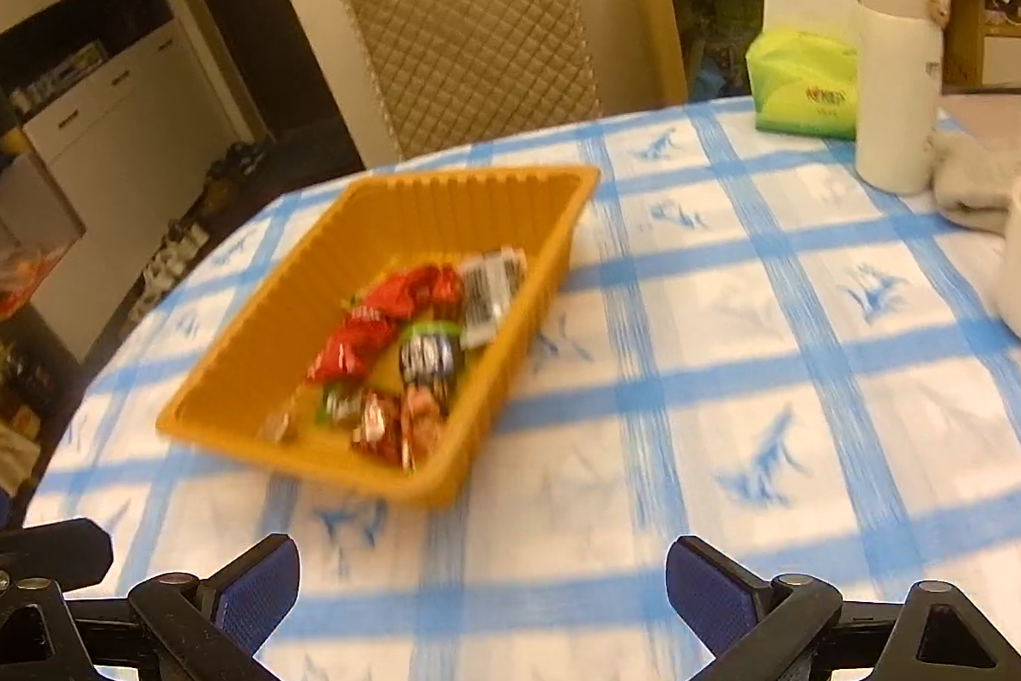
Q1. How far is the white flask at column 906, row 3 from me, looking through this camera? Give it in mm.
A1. 302 millimetres.

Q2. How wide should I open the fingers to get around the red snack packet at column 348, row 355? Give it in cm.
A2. I'd put it at 3.5 centimetres.

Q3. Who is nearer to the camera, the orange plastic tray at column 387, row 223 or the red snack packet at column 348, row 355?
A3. The red snack packet, it seems.

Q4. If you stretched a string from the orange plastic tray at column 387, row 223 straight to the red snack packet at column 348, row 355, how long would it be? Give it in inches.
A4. I get 6.1 inches.

